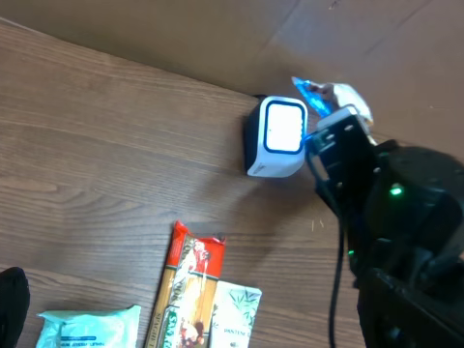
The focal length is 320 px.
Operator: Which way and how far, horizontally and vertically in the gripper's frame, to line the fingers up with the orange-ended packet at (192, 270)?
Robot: right: 0.4 cm and down: 25.2 cm
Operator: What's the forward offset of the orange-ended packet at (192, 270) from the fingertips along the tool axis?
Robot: 27.7 cm
